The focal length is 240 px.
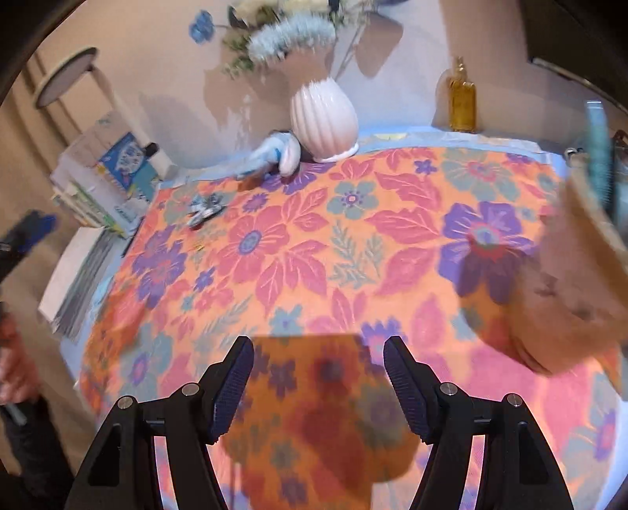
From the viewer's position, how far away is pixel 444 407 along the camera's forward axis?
6.4 cm

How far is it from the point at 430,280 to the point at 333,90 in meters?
0.26

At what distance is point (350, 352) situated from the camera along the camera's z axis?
173 millimetres

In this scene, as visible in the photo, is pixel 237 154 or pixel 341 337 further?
pixel 237 154

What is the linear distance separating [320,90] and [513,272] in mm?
295

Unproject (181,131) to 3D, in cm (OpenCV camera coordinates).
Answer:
(-31.4, -33.9, 42.3)

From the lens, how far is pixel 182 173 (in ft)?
1.52

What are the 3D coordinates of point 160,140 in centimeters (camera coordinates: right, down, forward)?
(-39.4, -34.5, 44.4)

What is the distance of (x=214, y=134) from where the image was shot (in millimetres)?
430

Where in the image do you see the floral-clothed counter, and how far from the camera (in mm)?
(353, 243), 228 mm

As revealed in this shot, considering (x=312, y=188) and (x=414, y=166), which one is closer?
(x=414, y=166)

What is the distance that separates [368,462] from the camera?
0.12 m

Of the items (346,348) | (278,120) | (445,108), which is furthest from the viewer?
(278,120)

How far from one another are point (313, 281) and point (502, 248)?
18.1cm

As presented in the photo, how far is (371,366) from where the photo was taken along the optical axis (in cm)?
16.2

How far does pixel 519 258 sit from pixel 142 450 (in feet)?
0.89

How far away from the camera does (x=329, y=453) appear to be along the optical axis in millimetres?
135

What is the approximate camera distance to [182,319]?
24.7 cm

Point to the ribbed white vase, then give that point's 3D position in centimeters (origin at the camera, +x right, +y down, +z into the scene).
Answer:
[324, 117], at (1.0, -20.3, 26.0)
